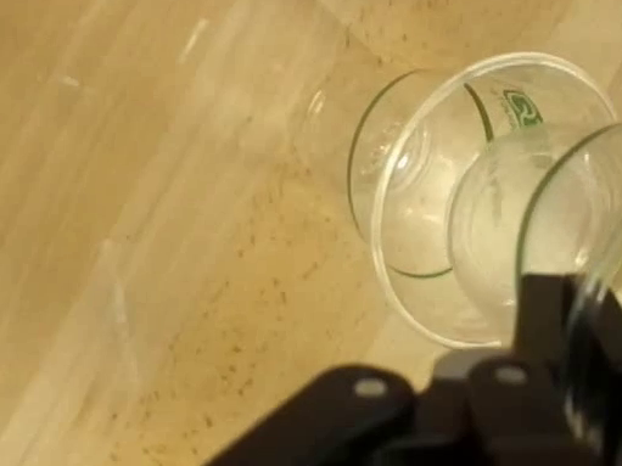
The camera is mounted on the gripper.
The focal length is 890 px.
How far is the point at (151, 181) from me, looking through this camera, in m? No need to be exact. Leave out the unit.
0.34
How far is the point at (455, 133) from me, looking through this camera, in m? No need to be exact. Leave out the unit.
0.38
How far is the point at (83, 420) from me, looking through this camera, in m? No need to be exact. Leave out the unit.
0.35
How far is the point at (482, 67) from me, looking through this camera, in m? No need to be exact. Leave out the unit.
0.37
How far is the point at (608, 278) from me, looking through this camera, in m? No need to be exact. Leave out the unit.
0.15
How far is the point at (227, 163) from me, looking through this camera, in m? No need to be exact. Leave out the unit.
0.34
